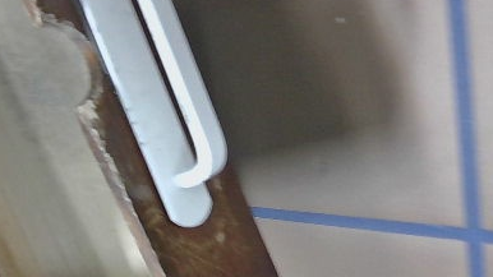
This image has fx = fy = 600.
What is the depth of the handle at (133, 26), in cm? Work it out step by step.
Actual size ≈ 3.6 cm
Endpoints: (96, 41), (173, 11)
Size in pixels = √((173 - 96)² + (41 - 11)²) = 83 px
Depth = focal length × actual size / size in pixels = 600 × 3.6 / 83 = 26.0 cm
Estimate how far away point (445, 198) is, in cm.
37.9
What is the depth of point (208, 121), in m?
0.27
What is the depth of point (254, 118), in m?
0.45
